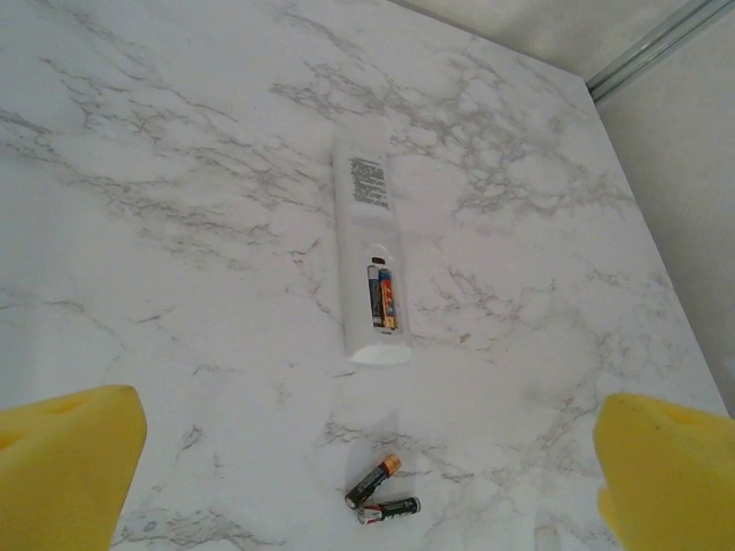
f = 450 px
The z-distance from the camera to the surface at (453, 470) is 32.4 centimetres.
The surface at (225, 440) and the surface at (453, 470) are 16.6 centimetres apart.
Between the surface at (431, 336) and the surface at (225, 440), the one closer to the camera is the surface at (225, 440).
